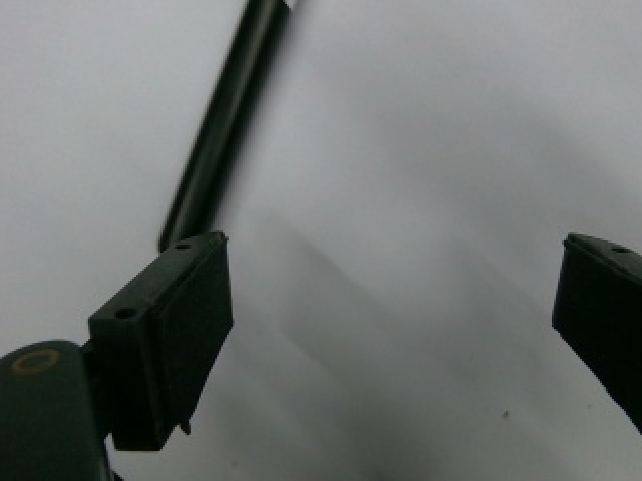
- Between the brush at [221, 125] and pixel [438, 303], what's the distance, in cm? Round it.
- 8 cm or so.
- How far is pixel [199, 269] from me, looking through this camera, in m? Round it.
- I'd estimate 0.08 m.
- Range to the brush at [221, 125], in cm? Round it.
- It's about 12 cm away.
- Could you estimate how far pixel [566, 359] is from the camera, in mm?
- Close to 114 mm.
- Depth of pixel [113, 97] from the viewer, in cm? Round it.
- 13 cm from the camera.
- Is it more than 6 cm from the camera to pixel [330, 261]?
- Yes
